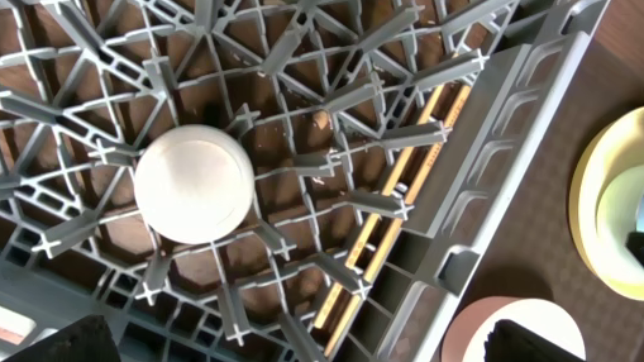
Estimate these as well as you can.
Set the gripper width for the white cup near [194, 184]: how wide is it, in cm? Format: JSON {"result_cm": 5.7}
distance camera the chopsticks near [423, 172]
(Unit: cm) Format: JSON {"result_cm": 32.6}
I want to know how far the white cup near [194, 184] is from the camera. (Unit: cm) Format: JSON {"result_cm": 19.6}
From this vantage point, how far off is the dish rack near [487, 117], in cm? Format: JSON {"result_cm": 30.3}
